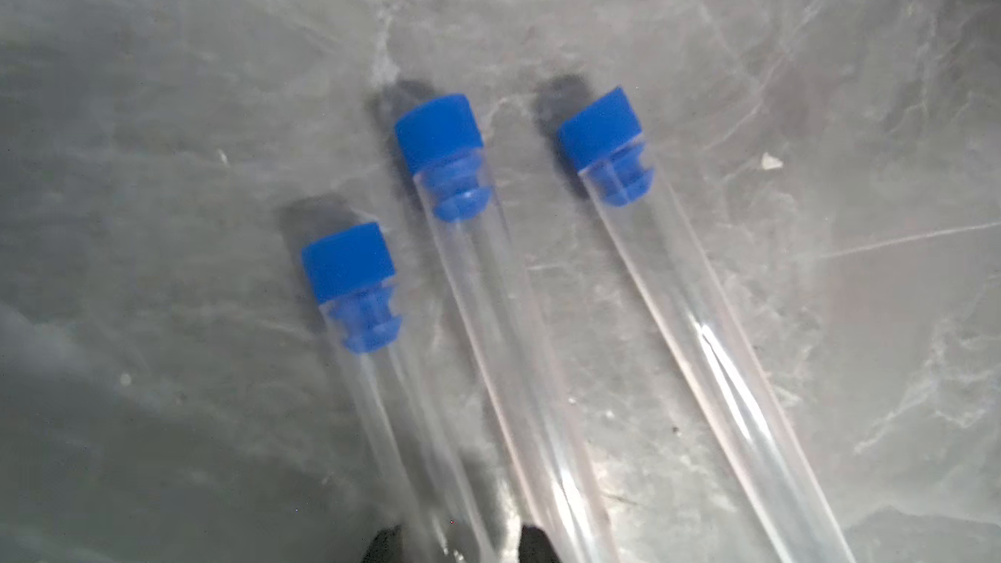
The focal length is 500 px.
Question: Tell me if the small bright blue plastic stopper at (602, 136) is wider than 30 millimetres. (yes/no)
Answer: no

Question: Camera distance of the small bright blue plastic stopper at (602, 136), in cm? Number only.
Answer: 9.9

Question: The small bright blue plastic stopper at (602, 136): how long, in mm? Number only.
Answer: 20

